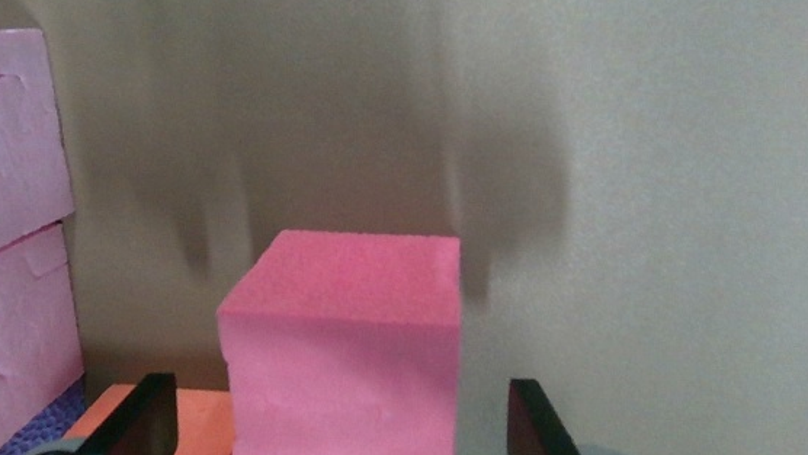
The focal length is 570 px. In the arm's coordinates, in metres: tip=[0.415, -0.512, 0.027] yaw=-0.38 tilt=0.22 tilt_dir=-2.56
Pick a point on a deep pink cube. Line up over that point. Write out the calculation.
Deep pink cube: pixel (343, 383)
Where the gripper would land: (344, 408)
Error right in the picture ≈ 0.006 m
Error up in the picture ≈ 0.024 m
Picture right, in the arm's axes = (cos(yaw), sin(yaw)) = (cos(-0.38), sin(-0.38)) = (0.929, -0.371)
Picture up, in the arm's axes = (-sin(yaw), cos(yaw)) = (0.371, 0.929)
Move = error right × picture right + error up × picture up = 0.006 × (0.929, -0.371) + 0.024 × (0.371, 0.929) = (0.014, 0.020) m
New position = tip + move = (0.415, -0.512) + (0.014, 0.020) = (0.429, -0.492) m
Distance to move = √(0.014² + 0.020²) = 0.024 m
Lined up already (within 0.02 m)? 0.024 ≥ 0.02, so no
